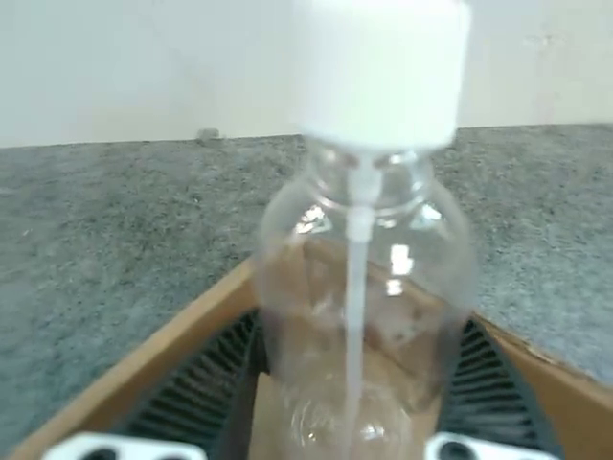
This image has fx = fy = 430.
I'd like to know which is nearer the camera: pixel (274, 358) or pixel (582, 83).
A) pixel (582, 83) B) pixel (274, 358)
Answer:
B
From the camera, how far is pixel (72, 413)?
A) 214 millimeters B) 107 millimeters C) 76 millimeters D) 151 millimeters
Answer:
B
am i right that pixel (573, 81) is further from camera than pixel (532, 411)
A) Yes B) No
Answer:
A
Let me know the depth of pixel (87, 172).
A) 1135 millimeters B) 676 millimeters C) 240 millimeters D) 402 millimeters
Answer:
C
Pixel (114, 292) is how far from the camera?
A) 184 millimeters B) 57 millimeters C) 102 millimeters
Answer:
A
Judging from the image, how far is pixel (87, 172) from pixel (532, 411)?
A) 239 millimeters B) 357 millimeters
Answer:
A
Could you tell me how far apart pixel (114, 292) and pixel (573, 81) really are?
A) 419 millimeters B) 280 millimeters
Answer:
B
